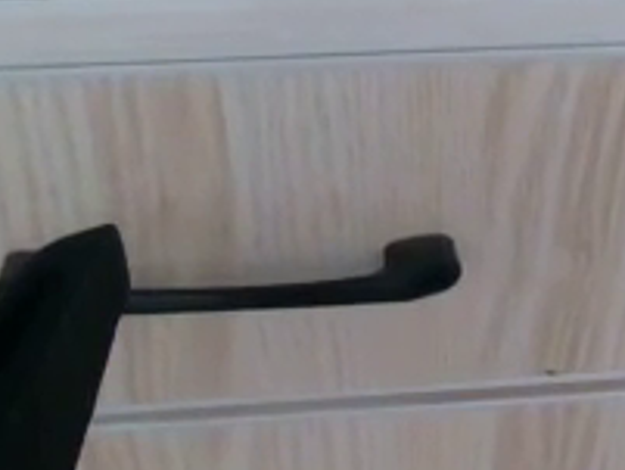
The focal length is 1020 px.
Is the distance from the camera to the drawer fronts at <486, 172> greater than the distance to the point at <141, 427>? (yes/no)
no
Estimate how far from the lens the point at <141, 60> is.
0.243 m
Pick the nearer of the point at <209, 446> and the point at <318, 135>.
the point at <318, 135>
Estimate how far the point at <489, 446> lies from the drawer fronts at <486, 172> in the physical scene.
0.118 m
does the point at <489, 446> sit further than 0.2 m away from the lens
(yes/no)
yes
From this vantage point, how far off is the point at <144, 231>?
0.270 m
